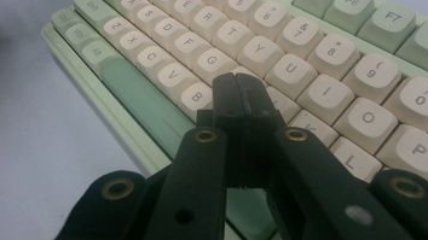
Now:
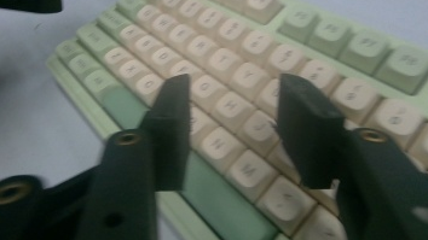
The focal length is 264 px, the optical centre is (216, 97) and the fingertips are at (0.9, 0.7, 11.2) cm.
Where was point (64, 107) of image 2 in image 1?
[60, 80]
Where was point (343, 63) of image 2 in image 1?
[363, 39]
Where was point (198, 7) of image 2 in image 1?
out of view
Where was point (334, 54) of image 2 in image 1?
[353, 29]
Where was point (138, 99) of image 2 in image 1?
[139, 72]
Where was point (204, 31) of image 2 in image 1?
[212, 2]
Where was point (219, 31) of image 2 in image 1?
[228, 2]
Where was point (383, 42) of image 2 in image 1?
[410, 16]
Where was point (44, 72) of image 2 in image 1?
[38, 42]
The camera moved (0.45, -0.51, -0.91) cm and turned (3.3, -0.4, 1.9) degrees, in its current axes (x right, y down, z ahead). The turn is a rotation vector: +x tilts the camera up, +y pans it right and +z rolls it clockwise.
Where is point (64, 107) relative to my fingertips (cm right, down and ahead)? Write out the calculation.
Same point in image 1: (60, 80)
Lens distortion: small
With the camera's turn undone = (60, 80) rotated by (-3.3, 0.4, -1.9) degrees = (62, 100)
Shift in y = 100 - 107 = -7 px, too small to triangulate
Estimated depth ~ 19.3 cm
Right of the camera = (x - centre x) * depth / focal length = (64 - 216) * 19.3 / 264 = -11.1 cm
Down from the camera = (y - centre y) * depth / focal length = (107 - 97) * 19.3 / 264 = 0.7 cm
Offset = (right, down, depth) - fingertips = (-11.1, 0.7, 19.3) - (0.9, 0.7, 11.2) = (-12.0, 0.0, 8.1) cm
Would closing now pinch that exact spot? no
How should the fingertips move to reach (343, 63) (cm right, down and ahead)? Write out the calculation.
Same point in image 1: (363, 39)
Lens distortion: small
With the camera's turn undone = (363, 39) rotated by (-3.3, 0.4, -1.9) degrees = (362, 50)
Shift in x = 362 - 343 = 19 px
Pixels from centre = 362 - 216 = 146 px
Depth = (focal length * move right - pixels from centre * move ahead) / shift = (264 * 0.45 - 146 * (-0.91)) / 19 = (118.8 - (-132.86)) / 19 = 251.66 / 19 = 13.2 cm
Right of the camera = (x - centre x) * depth / focal length = (343 - 216) * 13.2 / 264 = 6.3 cm
Down from the camera = (y - centre y) * depth / focal length = (63 - 97) * 13.2 / 264 = -1.7 cm
Offset = (right, down, depth) - fingertips = (6.3, -1.7, 13.2) - (0.9, 0.7, 11.2) = (5.4, -2.4, 2.0) cm
Would closing now pinch that exact spot? no
